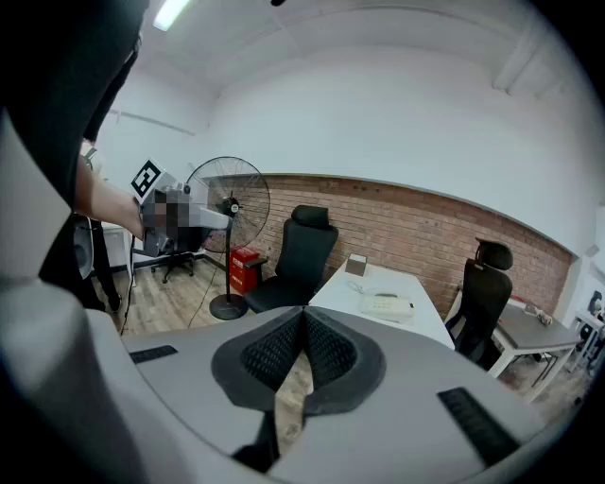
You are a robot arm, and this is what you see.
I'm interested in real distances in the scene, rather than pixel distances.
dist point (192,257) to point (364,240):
275 cm
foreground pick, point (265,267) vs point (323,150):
point (323,150)
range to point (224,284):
181 cm
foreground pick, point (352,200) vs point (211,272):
point (352,200)
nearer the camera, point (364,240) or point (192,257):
point (364,240)
